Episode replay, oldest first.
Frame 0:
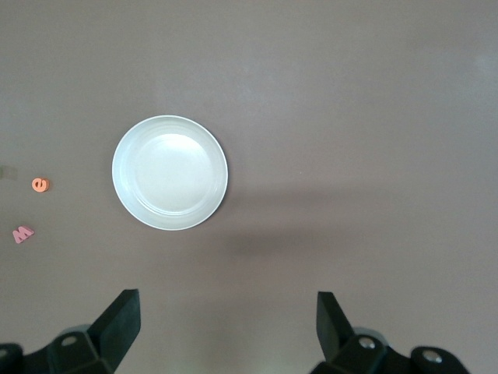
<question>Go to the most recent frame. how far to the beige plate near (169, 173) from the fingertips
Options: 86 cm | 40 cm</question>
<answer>40 cm</answer>
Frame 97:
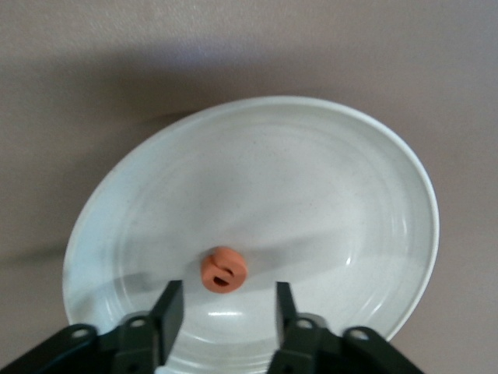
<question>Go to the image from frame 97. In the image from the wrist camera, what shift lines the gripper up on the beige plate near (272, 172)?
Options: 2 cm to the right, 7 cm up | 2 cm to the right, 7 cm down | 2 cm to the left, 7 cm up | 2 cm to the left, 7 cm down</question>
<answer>2 cm to the right, 7 cm up</answer>
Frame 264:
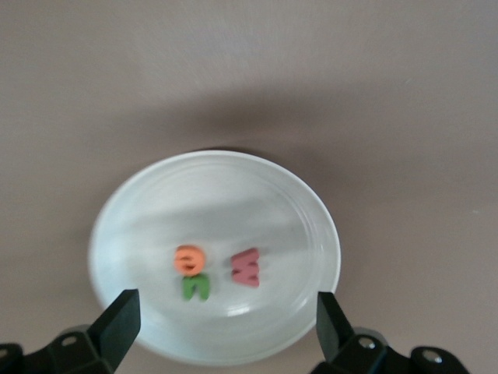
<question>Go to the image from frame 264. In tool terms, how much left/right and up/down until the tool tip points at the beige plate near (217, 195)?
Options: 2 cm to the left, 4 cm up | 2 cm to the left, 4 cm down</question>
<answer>2 cm to the left, 4 cm up</answer>
